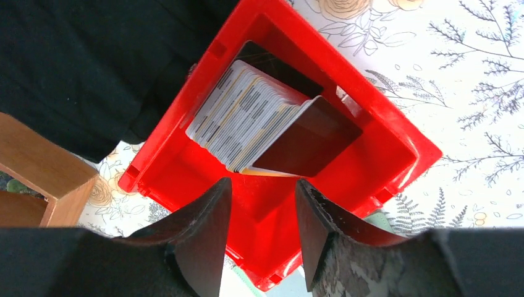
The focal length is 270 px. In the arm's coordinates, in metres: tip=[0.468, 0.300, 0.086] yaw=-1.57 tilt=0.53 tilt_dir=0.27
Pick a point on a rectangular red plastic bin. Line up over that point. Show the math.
Rectangular red plastic bin: at (173, 170)
Spot straight below the gripper: (266, 174)
Offset right in the picture ≈ -0.089 m
Offset up in the picture ≈ -0.026 m
Picture right, in the arm's axes = (cos(yaw), sin(yaw)) = (cos(-1.57), sin(-1.57)) = (0.001, -1.000)
Picture up, in the arm's axes = (-sin(yaw), cos(yaw)) = (1.000, 0.001)
Move = offset right * picture right + offset up * picture up = -0.089 * (0.001, -1.000) + (-0.026) * (1.000, 0.001) = (-0.026, 0.089) m
Goal = tip + move = (0.468, 0.300) + (-0.026, 0.089) = (0.442, 0.389) m
Distance to move = sqrt((-0.026)^2 + 0.089^2) = 0.093 m
Already lined up (within 0.02 m)? 0.093 >= 0.02, so no
